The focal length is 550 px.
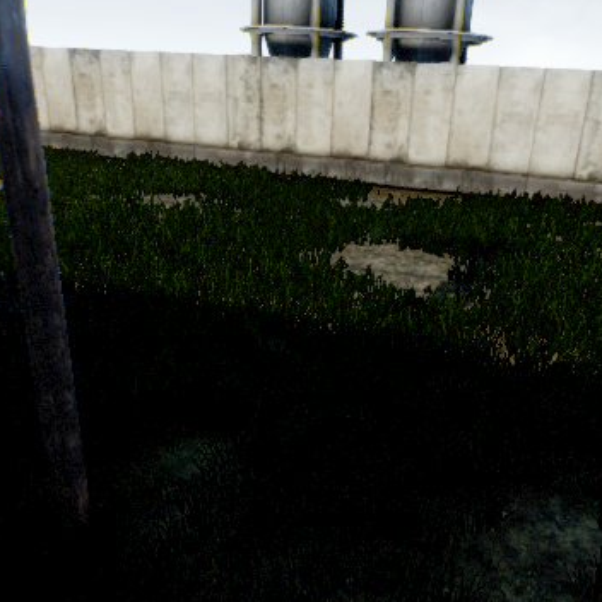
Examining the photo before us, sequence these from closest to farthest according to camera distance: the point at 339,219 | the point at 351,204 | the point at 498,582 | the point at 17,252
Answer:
the point at 17,252 → the point at 498,582 → the point at 339,219 → the point at 351,204

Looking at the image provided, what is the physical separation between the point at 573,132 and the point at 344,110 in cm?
673

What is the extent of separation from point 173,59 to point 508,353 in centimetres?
1605

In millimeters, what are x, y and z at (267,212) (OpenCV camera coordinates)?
(-744, -2044, 12525)

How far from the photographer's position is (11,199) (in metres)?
2.97

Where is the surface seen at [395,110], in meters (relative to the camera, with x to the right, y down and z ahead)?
(2.90, -5.82, 16.25)

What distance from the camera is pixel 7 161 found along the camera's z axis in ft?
9.49

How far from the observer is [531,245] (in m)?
10.8

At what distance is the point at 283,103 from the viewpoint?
17410 mm

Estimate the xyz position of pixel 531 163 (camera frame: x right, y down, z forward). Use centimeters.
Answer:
(672, -404, 1543)

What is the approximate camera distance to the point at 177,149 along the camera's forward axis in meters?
19.3

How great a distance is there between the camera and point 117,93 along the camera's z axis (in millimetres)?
19377

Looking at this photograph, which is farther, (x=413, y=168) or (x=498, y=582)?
(x=413, y=168)

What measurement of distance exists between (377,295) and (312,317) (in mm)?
1384

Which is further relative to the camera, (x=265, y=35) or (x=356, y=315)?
(x=265, y=35)

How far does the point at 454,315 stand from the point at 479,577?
406 cm

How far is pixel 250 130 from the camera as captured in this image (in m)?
18.1

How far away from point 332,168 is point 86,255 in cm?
992

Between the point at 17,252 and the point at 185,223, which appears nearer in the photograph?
the point at 17,252

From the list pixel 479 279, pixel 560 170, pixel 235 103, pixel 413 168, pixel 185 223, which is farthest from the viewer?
pixel 235 103

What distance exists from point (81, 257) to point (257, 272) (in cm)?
280

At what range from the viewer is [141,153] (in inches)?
765

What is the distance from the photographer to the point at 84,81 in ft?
64.5
